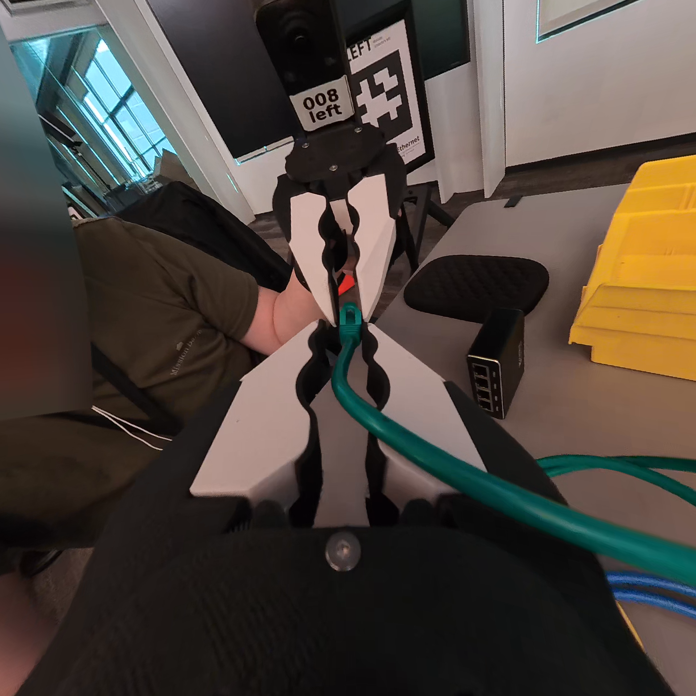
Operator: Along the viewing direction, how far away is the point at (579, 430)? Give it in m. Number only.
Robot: 0.247
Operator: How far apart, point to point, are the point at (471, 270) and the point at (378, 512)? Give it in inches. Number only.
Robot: 13.6
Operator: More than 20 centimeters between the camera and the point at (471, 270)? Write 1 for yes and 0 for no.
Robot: 1
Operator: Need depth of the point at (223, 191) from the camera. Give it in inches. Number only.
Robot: 169.0
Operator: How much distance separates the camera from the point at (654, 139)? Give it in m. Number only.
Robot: 1.840
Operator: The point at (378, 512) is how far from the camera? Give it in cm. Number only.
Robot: 25.9
